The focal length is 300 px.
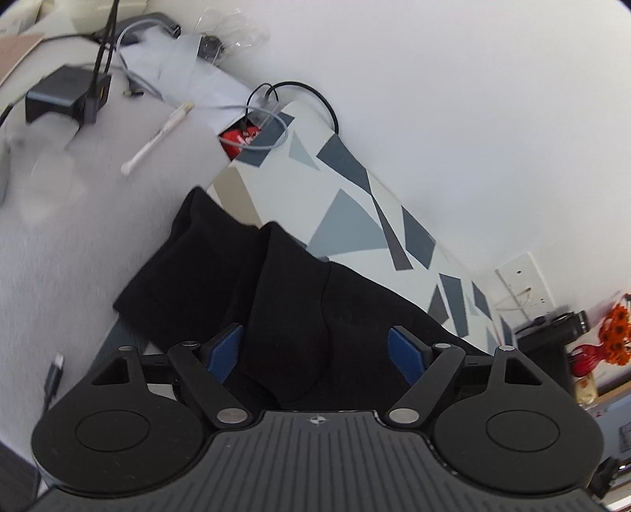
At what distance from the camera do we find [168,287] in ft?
0.513

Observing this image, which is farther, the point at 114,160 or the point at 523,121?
the point at 523,121

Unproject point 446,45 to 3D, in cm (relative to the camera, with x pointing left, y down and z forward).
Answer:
(-18.8, -31.3, 30.8)

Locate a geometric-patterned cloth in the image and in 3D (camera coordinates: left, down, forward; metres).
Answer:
(347, 221), at (-0.039, -0.051, 0.374)

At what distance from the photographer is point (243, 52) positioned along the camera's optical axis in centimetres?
36.2

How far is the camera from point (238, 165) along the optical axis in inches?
11.62

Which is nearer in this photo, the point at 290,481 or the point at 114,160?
the point at 290,481

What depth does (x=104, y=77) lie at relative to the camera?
0.144 meters

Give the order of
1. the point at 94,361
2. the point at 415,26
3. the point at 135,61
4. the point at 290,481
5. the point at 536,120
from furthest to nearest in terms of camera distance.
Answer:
the point at 536,120
the point at 415,26
the point at 135,61
the point at 94,361
the point at 290,481

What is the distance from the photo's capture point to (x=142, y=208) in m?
0.177

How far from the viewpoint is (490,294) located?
0.642 m

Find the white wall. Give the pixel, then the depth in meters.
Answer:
(434, 99), 0.377 meters

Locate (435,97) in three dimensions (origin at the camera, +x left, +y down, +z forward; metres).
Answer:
(-0.182, -0.252, 0.374)

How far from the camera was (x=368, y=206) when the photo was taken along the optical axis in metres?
0.425

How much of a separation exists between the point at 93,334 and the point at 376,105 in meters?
0.454

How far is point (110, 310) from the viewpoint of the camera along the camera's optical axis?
0.138 m

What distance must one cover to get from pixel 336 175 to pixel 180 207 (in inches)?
10.27

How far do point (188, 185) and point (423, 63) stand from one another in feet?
1.206

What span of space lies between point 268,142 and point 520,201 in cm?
46.8
